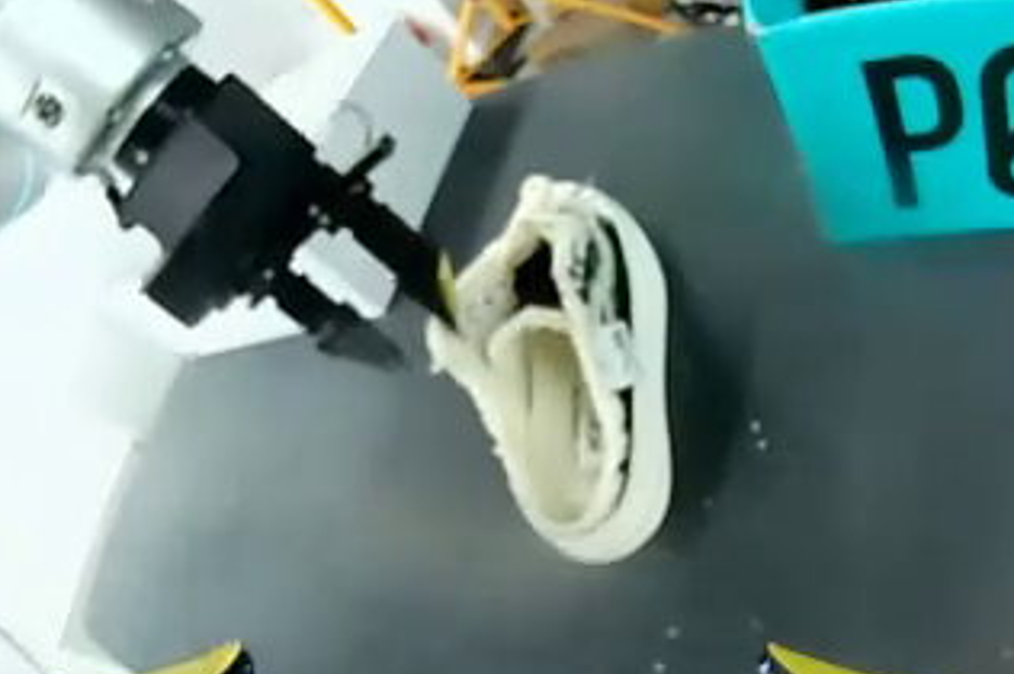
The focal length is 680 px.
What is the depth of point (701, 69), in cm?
51.2
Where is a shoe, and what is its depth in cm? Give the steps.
Pixel: (553, 351)
Opposite edges: (448, 373), (666, 368)
Size in the image = √((666 − 448)² + (373 − 368)²) = 218 px
Physical size ≈ 12.2 cm
Distance = focal length × physical size ÷ size in the image = 680 × 12.2 ÷ 218 = 38.1 cm
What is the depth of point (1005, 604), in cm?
23.2
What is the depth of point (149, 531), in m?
0.670
